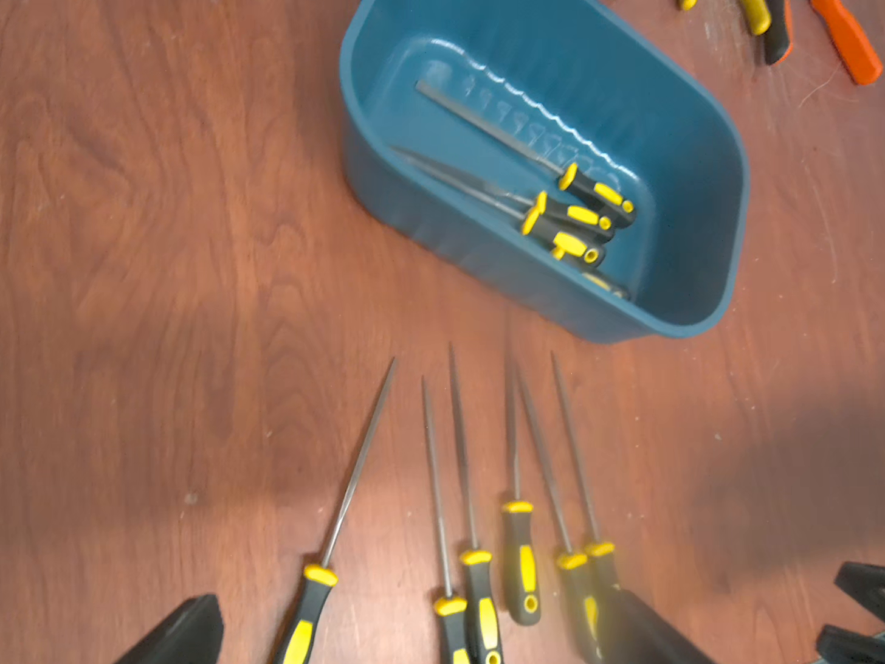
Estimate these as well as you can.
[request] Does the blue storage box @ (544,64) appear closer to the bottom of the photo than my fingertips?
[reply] No.
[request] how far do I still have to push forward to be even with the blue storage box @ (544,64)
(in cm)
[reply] 27.2 cm along the approach axis.
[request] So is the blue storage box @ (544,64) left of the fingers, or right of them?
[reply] The answer is right.
